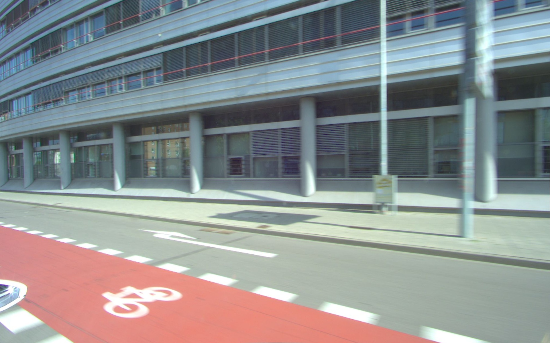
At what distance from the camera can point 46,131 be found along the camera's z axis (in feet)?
65.9

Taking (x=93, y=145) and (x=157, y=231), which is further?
(x=93, y=145)

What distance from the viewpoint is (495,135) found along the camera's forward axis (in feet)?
29.1

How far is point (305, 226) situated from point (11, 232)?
26.2ft

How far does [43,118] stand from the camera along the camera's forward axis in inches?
777

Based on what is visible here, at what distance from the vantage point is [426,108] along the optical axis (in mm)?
10298

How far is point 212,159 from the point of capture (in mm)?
14713

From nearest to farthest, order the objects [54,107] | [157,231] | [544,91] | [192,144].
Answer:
[157,231] < [544,91] < [192,144] < [54,107]

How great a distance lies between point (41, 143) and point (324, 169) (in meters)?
23.9

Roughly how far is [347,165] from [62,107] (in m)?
18.7

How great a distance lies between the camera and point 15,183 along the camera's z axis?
24601 millimetres

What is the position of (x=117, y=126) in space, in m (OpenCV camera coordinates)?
(-9.38, -2.88, 16.65)

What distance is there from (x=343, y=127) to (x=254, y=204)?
4920 mm

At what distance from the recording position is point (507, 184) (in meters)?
9.10

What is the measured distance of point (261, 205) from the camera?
1230 cm

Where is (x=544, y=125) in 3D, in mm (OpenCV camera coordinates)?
(8679, -1595, 9052)

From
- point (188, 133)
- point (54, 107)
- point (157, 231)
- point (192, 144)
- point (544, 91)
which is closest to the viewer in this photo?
point (157, 231)

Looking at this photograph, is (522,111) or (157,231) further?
(522,111)

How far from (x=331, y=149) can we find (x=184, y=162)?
828 centimetres

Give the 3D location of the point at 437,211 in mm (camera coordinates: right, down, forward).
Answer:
(5413, 1108, 9395)

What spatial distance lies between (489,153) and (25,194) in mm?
26581

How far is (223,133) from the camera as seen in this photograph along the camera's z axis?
14.0 meters

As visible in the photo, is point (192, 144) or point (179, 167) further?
point (179, 167)
